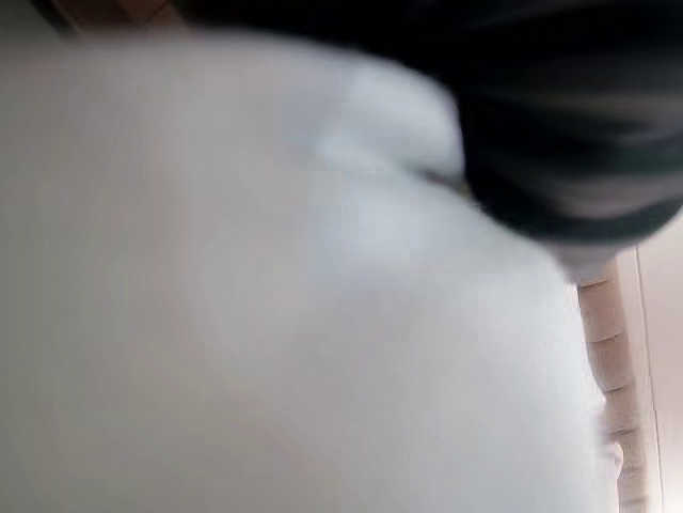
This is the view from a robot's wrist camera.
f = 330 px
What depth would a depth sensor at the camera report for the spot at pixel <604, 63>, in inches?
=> around 2.4 inches
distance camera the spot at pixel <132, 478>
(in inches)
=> around 2.7 inches
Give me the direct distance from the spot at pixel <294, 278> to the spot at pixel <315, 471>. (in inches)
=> around 1.8 inches
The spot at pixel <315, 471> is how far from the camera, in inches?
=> around 2.9 inches
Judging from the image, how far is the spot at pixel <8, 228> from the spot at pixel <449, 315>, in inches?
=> around 4.3 inches
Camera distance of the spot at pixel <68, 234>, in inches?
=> around 3.1 inches
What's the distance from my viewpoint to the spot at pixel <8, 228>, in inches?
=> around 3.0 inches
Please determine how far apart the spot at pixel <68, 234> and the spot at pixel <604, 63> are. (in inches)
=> around 4.6 inches
